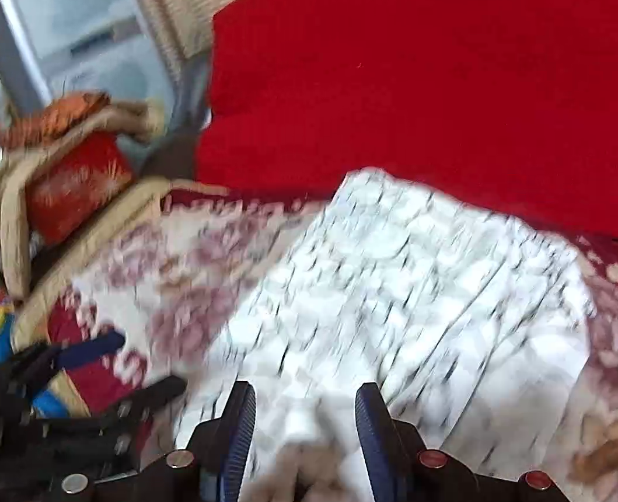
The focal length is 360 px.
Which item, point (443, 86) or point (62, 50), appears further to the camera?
point (62, 50)

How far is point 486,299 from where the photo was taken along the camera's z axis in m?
0.204

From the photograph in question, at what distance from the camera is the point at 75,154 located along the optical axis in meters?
0.732

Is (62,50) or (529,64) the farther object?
(62,50)

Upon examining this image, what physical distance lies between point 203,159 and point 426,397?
0.819 m

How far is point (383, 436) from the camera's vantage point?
0.084 m

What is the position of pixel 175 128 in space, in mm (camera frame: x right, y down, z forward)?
(-429, -410, 1071)

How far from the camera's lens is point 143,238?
0.703 meters

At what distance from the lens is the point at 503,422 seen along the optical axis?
0.475 ft

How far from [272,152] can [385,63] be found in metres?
0.285

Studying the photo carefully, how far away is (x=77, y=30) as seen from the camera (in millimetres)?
910

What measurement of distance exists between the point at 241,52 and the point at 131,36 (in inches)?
26.16

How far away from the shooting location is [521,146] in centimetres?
41.7

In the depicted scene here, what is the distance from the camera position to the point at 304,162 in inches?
25.74

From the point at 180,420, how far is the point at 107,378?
232mm

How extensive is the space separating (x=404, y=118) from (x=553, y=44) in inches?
10.94

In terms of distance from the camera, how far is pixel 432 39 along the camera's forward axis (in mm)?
492

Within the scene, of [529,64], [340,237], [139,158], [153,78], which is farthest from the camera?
[153,78]

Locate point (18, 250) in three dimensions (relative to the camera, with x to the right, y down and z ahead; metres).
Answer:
(-0.664, -0.025, 0.629)

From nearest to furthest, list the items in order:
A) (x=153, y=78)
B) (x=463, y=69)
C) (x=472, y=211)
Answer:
(x=472, y=211), (x=463, y=69), (x=153, y=78)

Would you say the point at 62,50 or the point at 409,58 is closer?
the point at 409,58

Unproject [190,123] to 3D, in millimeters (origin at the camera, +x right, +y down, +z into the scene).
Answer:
(-374, -419, 1063)

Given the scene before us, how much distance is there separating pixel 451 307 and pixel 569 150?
0.350 metres
